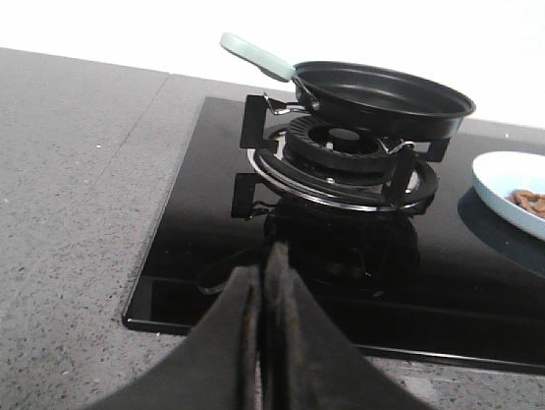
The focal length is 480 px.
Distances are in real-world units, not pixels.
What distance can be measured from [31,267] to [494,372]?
0.268 meters

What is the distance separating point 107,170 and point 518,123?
635mm

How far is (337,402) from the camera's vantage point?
64 mm

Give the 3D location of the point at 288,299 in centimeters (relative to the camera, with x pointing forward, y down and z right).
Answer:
(9.9, 1.9, 0.3)

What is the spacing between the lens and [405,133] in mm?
380

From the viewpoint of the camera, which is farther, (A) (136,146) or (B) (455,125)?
(A) (136,146)

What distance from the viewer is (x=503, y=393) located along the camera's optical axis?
25.6 centimetres

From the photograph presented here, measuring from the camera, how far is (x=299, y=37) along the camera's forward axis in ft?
2.218

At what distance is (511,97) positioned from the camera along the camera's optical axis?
732mm

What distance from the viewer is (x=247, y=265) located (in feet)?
1.026

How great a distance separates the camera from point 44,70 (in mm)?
618

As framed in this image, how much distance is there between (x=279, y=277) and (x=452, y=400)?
0.593ft

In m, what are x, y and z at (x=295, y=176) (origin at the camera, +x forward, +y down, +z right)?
(0.407, -0.024, 0.019)

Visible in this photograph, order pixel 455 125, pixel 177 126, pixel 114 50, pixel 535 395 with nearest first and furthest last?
pixel 535 395 → pixel 455 125 → pixel 177 126 → pixel 114 50

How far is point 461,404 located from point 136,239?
0.216 m

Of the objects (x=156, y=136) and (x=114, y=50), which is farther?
(x=114, y=50)

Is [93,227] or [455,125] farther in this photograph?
[455,125]

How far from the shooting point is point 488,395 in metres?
0.253

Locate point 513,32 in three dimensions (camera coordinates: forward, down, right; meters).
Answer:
(0.682, -0.243, 0.340)

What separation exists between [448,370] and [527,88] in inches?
23.77

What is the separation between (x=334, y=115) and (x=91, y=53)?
449mm

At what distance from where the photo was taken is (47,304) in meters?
0.260

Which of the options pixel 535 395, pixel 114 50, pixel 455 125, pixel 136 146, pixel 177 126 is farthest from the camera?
pixel 114 50
